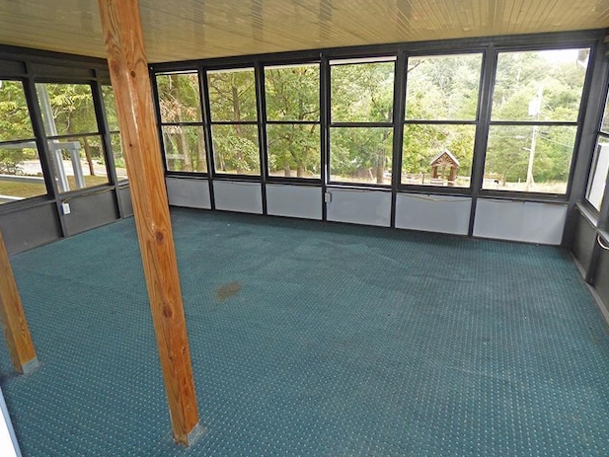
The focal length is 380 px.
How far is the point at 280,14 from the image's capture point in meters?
3.04

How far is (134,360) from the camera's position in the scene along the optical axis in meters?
2.61

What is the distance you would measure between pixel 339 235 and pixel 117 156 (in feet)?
11.9

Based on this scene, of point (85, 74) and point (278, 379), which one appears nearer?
point (278, 379)

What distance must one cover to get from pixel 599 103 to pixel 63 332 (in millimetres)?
5384

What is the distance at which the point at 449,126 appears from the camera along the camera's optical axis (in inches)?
183

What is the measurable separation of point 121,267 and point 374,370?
2.95 meters

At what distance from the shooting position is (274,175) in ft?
19.2

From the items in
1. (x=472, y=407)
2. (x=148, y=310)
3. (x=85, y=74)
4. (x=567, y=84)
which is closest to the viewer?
(x=472, y=407)

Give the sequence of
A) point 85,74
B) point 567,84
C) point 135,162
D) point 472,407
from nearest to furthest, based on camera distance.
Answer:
point 135,162 < point 472,407 < point 567,84 < point 85,74

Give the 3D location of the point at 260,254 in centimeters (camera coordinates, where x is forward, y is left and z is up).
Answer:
(444, 51, -30)

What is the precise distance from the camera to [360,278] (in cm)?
376

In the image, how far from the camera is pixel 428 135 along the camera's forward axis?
15.7ft

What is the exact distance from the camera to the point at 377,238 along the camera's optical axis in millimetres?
4894

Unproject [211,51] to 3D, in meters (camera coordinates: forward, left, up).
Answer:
(4.99, 1.21, 2.30)

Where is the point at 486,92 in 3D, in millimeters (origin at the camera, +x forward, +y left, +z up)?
(4374, -2073, 1555)

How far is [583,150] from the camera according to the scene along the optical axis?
4.11m

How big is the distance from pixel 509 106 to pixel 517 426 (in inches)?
141

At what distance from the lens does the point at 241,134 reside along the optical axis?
19.2 ft

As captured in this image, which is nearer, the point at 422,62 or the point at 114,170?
the point at 422,62

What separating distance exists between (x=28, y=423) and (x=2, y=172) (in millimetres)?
3523

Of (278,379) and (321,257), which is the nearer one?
(278,379)

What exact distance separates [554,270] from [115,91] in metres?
4.10
